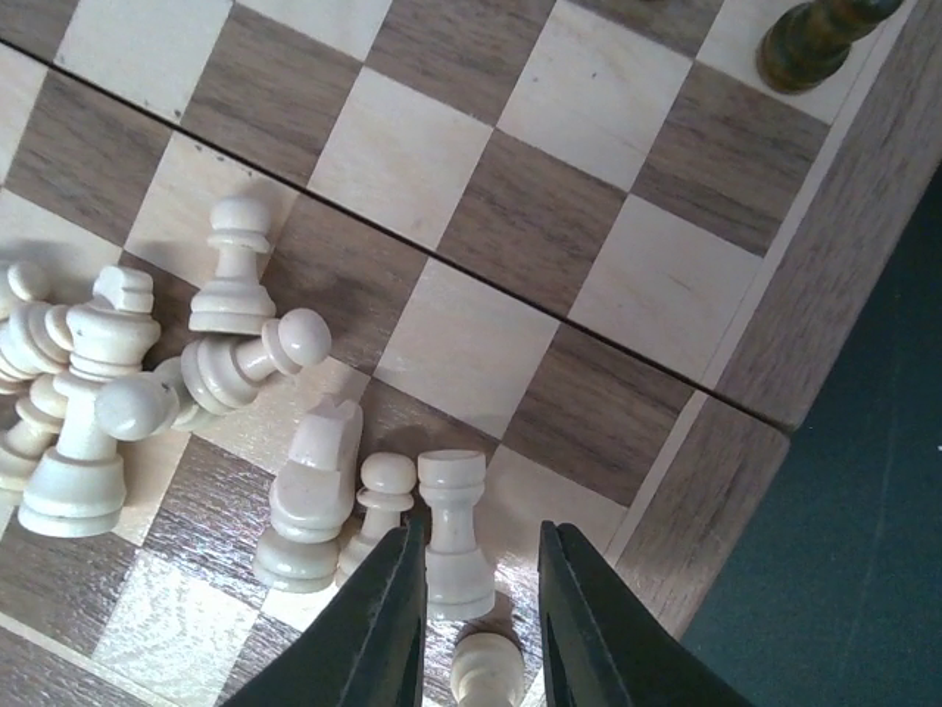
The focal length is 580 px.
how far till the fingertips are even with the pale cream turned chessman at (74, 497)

That'd be 1.6 centimetres.

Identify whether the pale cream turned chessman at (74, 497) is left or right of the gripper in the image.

Left, as far as I can tell.

